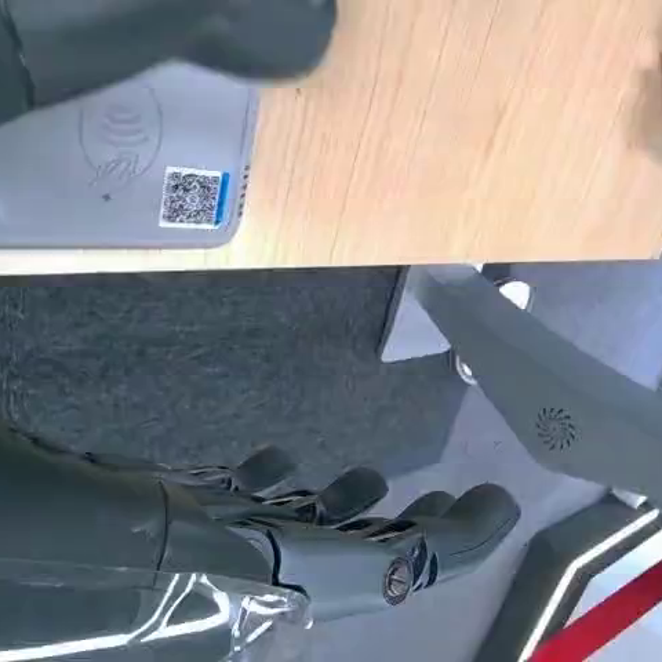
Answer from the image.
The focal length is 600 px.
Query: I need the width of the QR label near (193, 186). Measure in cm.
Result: It measures about 2.3 cm.
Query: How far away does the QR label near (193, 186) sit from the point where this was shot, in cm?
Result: Somewhere near 21.6 cm.
